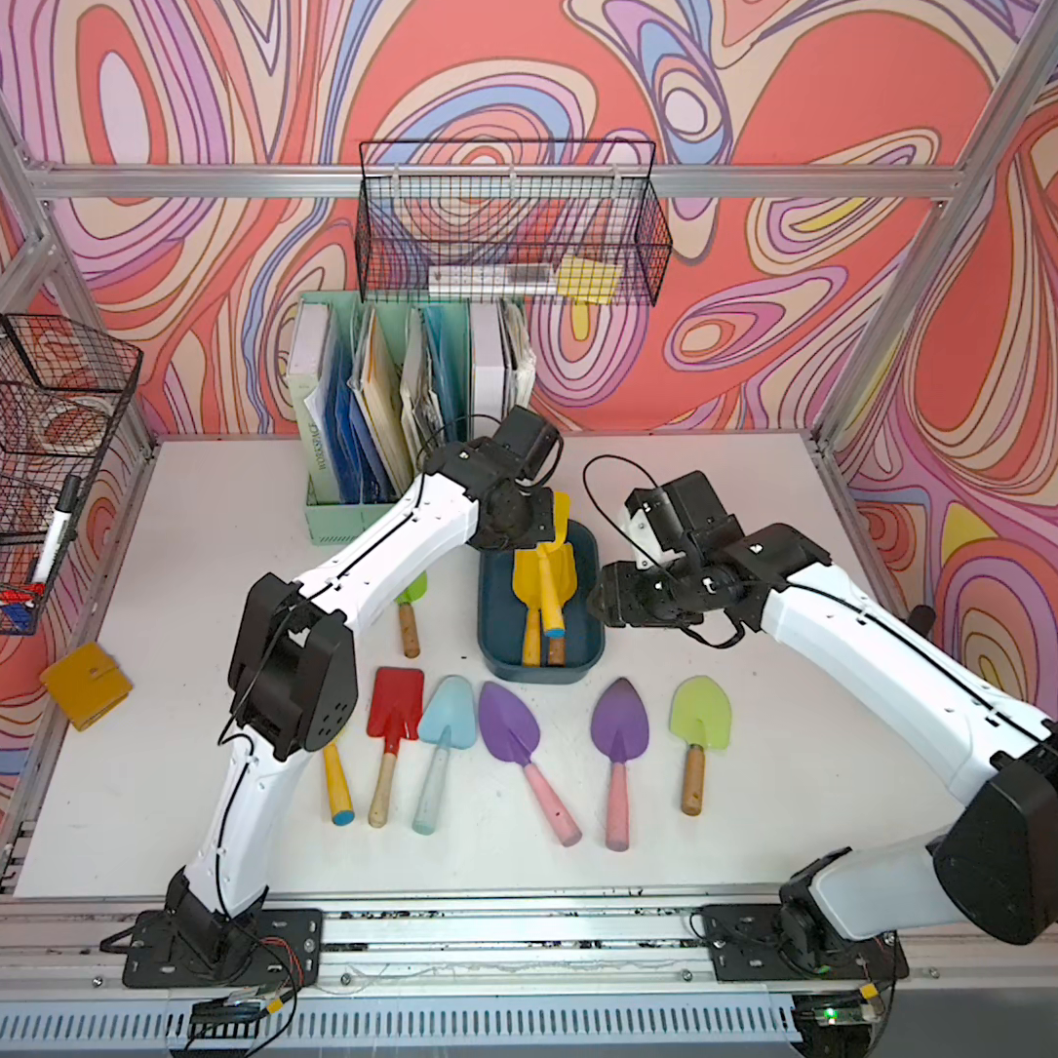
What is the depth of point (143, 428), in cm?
122.5
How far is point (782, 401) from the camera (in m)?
1.229
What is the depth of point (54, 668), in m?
0.942
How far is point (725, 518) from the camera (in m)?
0.641
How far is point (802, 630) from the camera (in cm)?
53.6
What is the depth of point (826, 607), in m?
0.528
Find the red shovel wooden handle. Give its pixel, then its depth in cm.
(395, 699), 92.0 cm
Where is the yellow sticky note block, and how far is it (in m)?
(90, 685), 0.941 m
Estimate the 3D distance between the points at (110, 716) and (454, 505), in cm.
59.4
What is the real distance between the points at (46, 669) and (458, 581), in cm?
56.7
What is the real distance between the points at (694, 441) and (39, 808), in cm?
110.2
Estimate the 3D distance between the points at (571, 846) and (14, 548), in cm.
69.5
